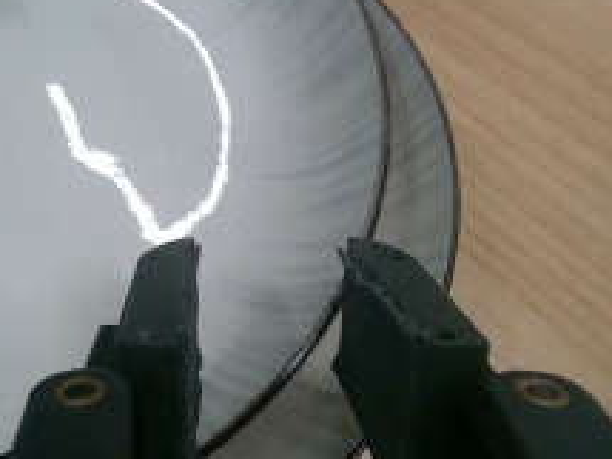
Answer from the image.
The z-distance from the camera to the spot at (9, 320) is 0.132 metres.
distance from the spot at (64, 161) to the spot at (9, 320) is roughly 0.047 metres
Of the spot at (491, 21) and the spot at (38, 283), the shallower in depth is the spot at (38, 283).
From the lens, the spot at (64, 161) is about 0.158 metres away.
